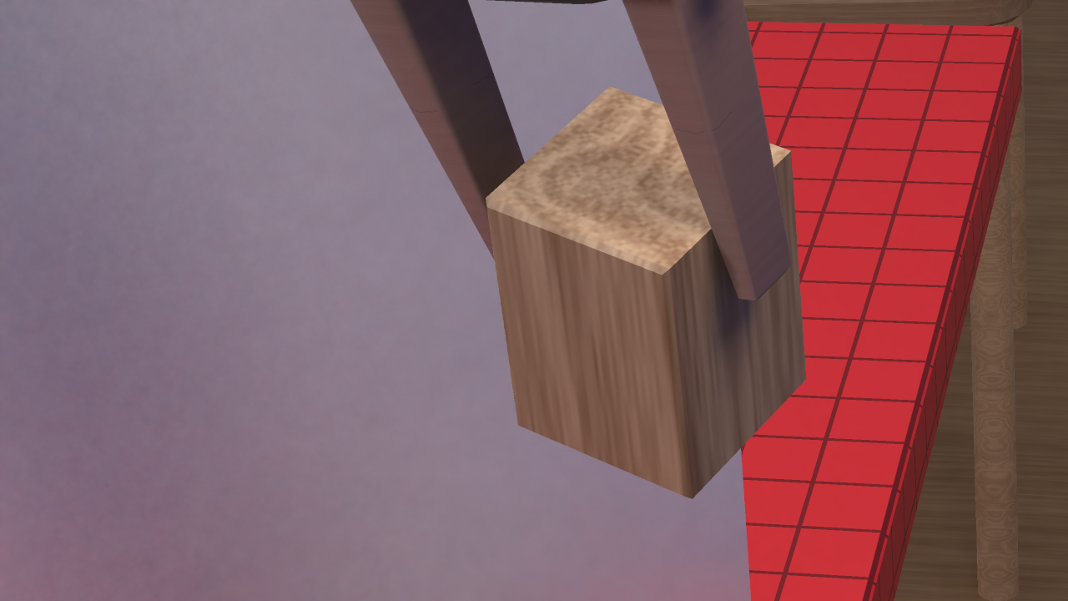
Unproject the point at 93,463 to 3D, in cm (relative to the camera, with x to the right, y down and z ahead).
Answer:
(-10.7, 4.0, 80.8)

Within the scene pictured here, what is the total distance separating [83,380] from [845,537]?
26.7 cm

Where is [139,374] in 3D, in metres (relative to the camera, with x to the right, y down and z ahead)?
(-0.096, 0.018, 0.804)

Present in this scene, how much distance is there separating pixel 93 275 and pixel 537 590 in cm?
16.9

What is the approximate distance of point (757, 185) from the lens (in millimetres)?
633

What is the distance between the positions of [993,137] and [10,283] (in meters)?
0.510

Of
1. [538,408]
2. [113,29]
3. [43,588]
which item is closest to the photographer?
[538,408]

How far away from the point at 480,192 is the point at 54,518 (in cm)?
18.7

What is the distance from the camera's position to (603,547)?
2.931 ft

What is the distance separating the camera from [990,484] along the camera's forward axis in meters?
2.238

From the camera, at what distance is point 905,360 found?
3.459 feet

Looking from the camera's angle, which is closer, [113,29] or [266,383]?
[113,29]

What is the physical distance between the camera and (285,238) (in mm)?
808

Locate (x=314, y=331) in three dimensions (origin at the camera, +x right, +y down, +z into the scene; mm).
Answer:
(-54, 8, 822)

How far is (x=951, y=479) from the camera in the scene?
7.956 feet

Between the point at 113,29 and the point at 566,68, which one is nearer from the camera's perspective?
the point at 113,29

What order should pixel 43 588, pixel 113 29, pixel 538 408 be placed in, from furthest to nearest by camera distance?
1. pixel 43 588
2. pixel 113 29
3. pixel 538 408

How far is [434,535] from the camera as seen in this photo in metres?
0.865

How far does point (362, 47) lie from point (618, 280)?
0.179 m

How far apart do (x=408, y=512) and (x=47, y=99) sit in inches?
6.30

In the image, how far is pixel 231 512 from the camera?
0.832 metres

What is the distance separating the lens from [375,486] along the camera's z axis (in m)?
0.850
